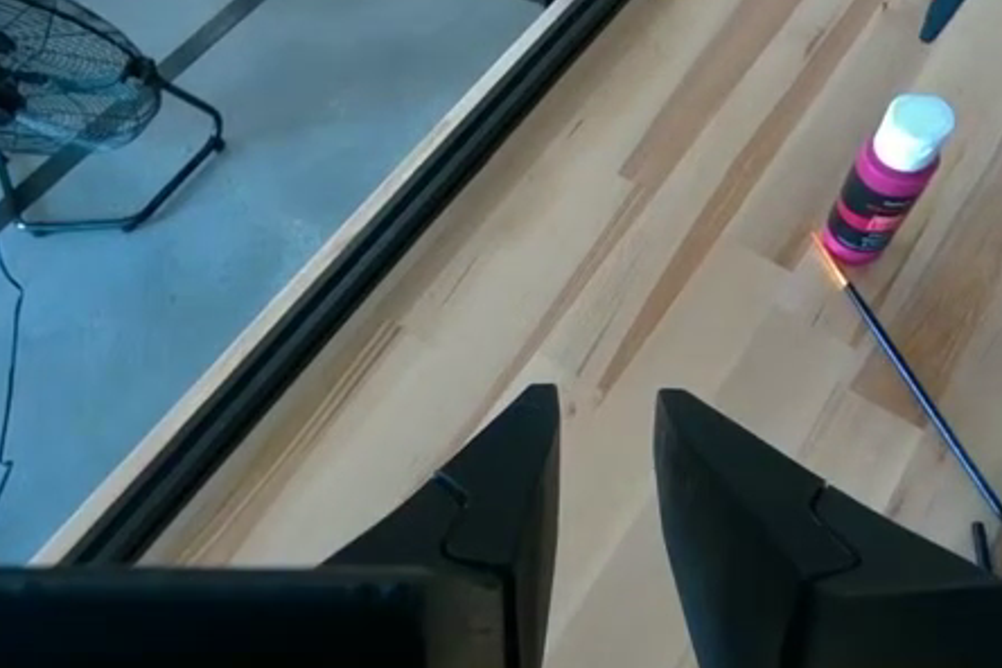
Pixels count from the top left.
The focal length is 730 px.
**Question:** Distance of the small pink bottle at 897,163 relative to the thin brush at 838,276?
**Answer:** Around 8.0 cm.

**Question:** open gripper how much for the small pink bottle at 897,163?
**Answer:** That'd be about 3.1 cm.

**Question:** Which one is more in the foreground, the small pink bottle at 897,163 or the thin brush at 838,276?
**Answer:** Going with the small pink bottle.

